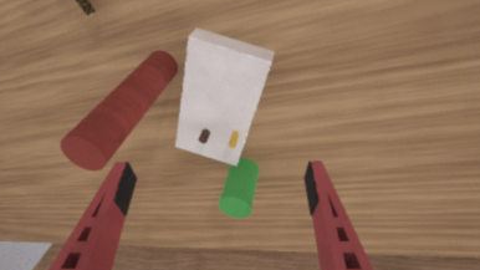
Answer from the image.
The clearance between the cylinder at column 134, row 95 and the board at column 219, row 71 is 9 millimeters.
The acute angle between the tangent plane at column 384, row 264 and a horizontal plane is 90°.
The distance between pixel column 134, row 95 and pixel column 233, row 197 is 100 millimeters.
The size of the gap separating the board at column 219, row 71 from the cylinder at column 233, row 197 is 5 millimeters.
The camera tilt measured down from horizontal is 47°.
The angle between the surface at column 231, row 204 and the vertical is 90°.
